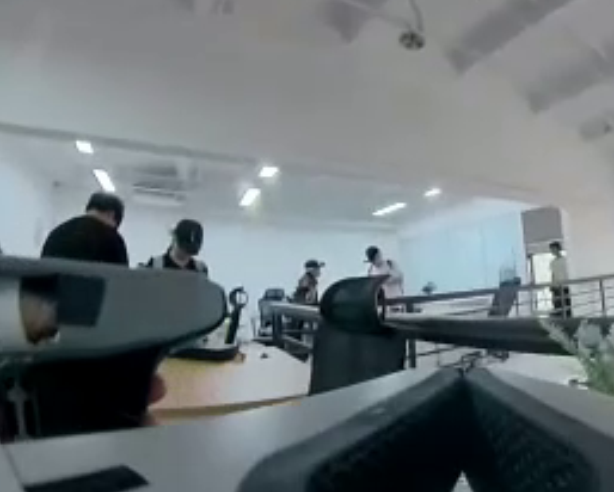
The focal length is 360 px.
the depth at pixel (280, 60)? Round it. ~3.4 m.
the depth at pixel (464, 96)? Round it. ~3.9 m.
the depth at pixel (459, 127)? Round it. ~4.0 m.
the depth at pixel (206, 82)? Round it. ~3.3 m.
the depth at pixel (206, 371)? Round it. ~1.8 m.
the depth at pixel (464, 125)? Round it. ~4.0 m.
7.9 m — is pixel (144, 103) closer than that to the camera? Yes.
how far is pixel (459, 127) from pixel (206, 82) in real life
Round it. ~2.8 m.
